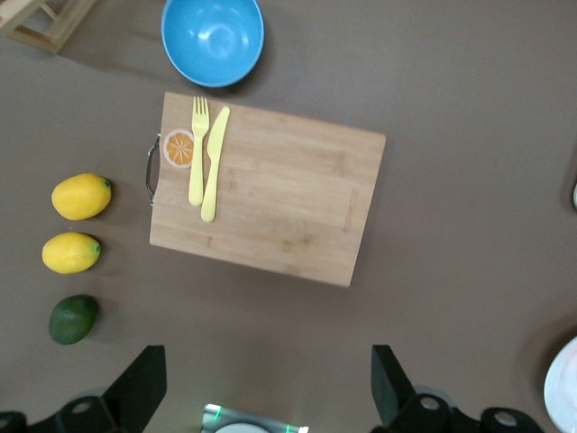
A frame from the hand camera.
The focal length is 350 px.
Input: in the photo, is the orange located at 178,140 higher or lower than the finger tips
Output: Higher
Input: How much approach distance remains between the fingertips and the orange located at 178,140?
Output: Roughly 362 millimeters
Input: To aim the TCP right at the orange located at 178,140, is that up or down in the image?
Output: Up
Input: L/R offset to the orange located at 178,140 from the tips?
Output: 155 millimeters left
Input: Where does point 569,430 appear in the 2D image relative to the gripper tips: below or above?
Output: Below
